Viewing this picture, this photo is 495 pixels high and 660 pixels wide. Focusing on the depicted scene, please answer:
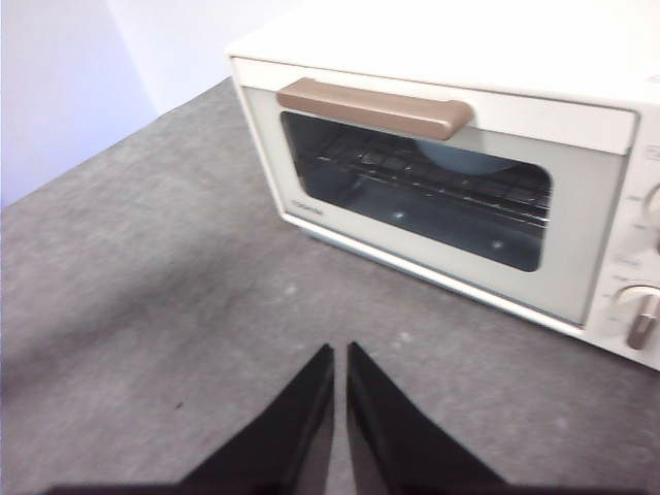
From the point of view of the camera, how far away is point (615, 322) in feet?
0.966

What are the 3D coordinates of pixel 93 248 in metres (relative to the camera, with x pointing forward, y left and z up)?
(0.562, 0.294, -0.002)

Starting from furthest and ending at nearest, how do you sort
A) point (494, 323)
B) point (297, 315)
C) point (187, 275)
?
1. point (187, 275)
2. point (297, 315)
3. point (494, 323)

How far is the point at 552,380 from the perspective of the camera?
33.4 centimetres

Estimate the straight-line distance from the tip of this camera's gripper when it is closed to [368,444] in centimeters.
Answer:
4.0

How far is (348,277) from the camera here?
17.57 inches

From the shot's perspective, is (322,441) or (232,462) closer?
(232,462)

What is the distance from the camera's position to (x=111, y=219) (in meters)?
0.603

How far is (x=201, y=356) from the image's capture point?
1.341 feet

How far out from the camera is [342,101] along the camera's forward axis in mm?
295

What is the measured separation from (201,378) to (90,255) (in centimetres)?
26.1

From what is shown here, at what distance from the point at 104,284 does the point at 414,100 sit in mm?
399

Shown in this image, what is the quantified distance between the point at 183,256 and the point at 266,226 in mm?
98

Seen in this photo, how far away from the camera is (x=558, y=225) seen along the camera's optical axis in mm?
279

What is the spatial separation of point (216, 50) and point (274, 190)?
530mm

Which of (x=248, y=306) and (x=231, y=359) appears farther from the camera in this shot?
(x=248, y=306)

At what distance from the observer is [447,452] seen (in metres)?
0.073

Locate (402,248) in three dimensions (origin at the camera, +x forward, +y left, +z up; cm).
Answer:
(39.9, -5.5, -0.2)

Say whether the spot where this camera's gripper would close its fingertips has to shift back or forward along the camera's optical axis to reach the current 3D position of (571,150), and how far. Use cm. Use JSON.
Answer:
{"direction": "forward", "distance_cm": 11.9}

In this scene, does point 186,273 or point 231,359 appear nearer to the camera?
point 231,359

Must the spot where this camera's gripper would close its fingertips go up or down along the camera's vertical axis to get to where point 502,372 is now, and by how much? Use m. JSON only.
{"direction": "down", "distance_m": 0.064}

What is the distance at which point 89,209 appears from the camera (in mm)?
628

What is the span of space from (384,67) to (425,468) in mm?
260

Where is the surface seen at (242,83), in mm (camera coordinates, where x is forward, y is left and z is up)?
(380, 78, 133)

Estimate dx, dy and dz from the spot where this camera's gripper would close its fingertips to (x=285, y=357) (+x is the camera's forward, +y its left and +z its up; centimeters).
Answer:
(26.8, 4.6, -6.4)

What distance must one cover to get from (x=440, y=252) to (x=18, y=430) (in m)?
0.379

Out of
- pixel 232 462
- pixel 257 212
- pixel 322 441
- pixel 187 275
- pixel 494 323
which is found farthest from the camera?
pixel 257 212
